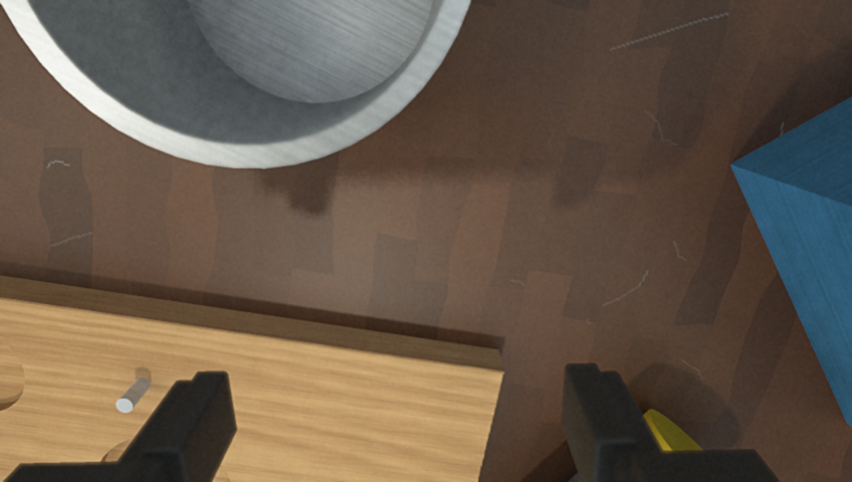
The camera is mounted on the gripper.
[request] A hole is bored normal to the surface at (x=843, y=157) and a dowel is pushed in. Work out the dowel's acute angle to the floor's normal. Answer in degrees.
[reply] 90
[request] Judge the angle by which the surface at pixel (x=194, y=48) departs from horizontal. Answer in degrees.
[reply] 87
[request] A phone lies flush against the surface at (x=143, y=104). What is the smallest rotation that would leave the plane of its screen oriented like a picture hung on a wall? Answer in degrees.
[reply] 0
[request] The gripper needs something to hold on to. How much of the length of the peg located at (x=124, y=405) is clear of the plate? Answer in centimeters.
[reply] 1.2
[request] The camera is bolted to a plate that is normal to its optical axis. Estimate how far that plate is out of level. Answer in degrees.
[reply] 18
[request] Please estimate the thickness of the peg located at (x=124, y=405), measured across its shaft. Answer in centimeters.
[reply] 0.5
